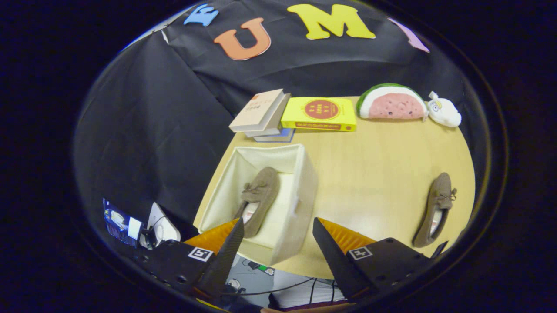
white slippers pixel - not in the image
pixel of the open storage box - x=300, y=191
